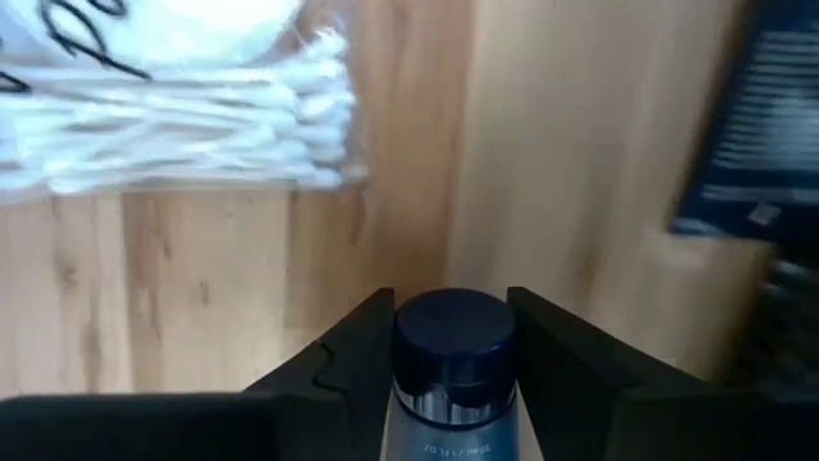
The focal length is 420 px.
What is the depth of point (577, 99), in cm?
10.4
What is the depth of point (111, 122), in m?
0.08
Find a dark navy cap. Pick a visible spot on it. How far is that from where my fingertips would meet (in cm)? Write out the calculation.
Where the fingertips would meet: pixel (459, 302), depth: about 10.9 cm
Dark navy cap: pixel (453, 337), depth: about 8.4 cm
Forward = object depth - fingertip depth = 8.4 - 10.9 = -2.5 cm
Right of the fingertips: about -0.4 cm
Down from the fingertips: about 0.3 cm
Distance = sqrt(forward^2 + right^2 + down^2) = sqrt((-2.5)^2 + (-0.4)^2 + 0.3^2) = 2.5 cm
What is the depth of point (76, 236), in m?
0.11
